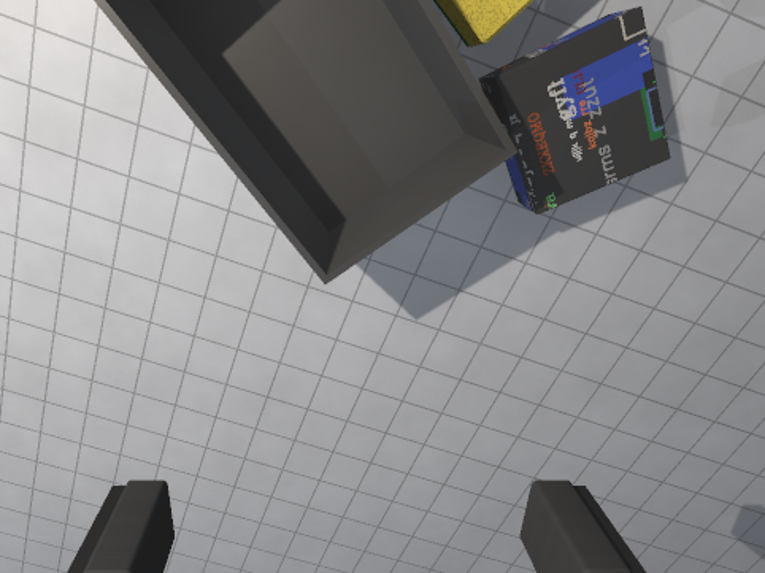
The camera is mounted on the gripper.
With the gripper as reference, the box at 580,111 sits to the right.
Measured left/right from the fingertips, the bin at 291,40 sits 0.02 m to the left.
Relative to where the gripper currently aims, the point at 449,238 lies 0.09 m to the right and 0.01 m up.
Taken left-right from the claw, the point at 159,427 is located 0.15 m to the left.
Along where the gripper points, the separation between its tips and the bin at 291,40 is 0.24 m.
In the end effector frame, the vertical misalignment between the approach axis and the box at 580,111 is 0.09 m up.
Measured from the fingertips, the point at 115,365 is 0.33 m away.
In the pointing direction, the distance still to close between the jaws and the box at 580,111 is 0.20 m.
